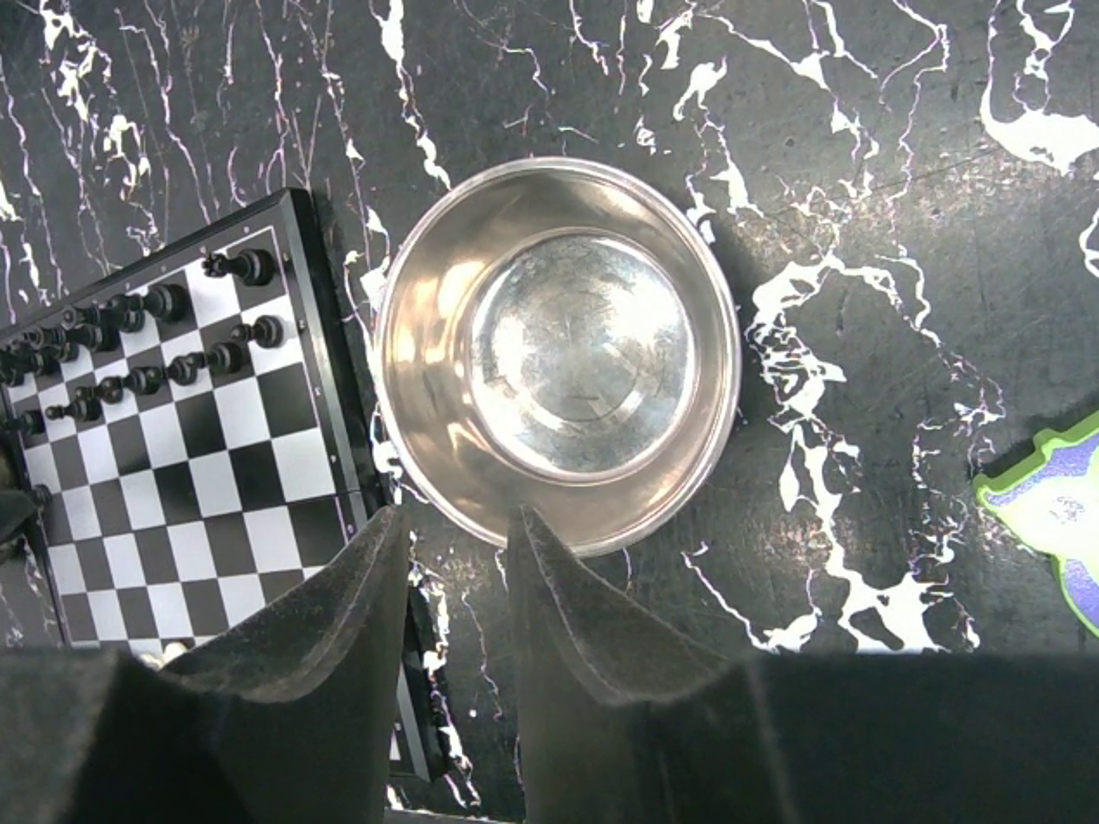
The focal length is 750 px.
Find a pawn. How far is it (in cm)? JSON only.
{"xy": [246, 267], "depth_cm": 34.3}
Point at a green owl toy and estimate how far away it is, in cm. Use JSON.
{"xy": [1092, 501], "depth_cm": 20.4}
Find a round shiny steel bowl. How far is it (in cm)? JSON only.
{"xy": [558, 367], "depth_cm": 29.9}
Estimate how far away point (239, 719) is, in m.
0.04
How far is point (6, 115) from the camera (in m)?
0.47
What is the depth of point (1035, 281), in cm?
21.8
